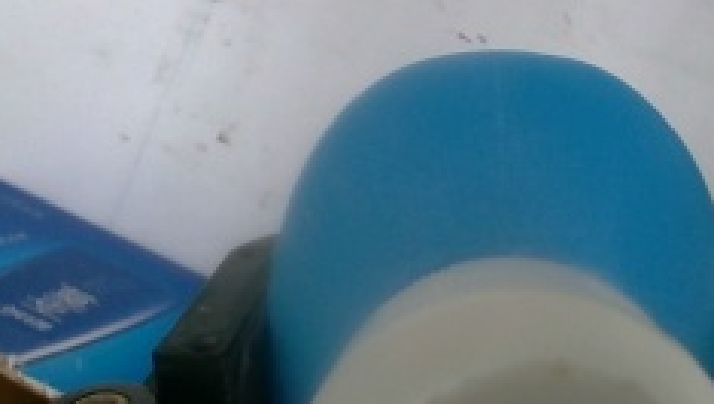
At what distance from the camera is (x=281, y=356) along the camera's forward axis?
0.084m

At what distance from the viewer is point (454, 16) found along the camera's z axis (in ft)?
1.158

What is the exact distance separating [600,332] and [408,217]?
0.028 m

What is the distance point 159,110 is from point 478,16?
0.183 metres

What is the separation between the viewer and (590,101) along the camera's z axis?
0.083 meters

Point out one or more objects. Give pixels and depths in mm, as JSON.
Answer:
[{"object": "blue bottle", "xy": [499, 177], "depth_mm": 76}]

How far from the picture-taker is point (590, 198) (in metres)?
0.075

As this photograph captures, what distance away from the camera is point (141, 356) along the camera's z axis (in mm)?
274

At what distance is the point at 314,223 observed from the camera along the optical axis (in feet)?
0.277

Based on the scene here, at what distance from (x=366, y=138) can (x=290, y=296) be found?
0.073 feet

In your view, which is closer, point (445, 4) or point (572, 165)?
point (572, 165)

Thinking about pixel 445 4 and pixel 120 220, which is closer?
pixel 445 4

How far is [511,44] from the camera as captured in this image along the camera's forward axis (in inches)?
13.79

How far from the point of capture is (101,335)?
27.7 centimetres

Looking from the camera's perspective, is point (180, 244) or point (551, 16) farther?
point (180, 244)

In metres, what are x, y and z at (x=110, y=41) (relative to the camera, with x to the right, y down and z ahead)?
(-0.135, -0.088, 0.382)

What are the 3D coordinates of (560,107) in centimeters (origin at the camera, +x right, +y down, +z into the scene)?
(2.6, -1.2, 8.2)
